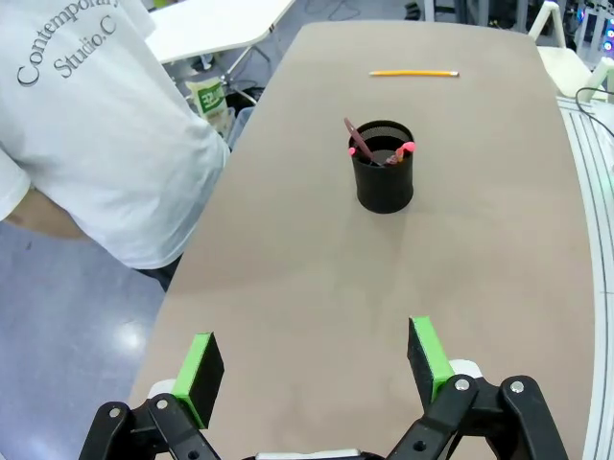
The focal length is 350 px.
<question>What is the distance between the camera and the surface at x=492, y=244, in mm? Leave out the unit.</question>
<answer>420</answer>
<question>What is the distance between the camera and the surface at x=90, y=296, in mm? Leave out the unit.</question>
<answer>1747</answer>
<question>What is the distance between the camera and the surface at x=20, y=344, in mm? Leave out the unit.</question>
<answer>1711</answer>
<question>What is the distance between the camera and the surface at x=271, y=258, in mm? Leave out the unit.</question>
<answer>487</answer>
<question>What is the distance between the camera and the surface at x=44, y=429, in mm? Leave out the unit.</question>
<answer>1366</answer>
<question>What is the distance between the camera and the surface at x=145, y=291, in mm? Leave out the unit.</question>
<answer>1669</answer>
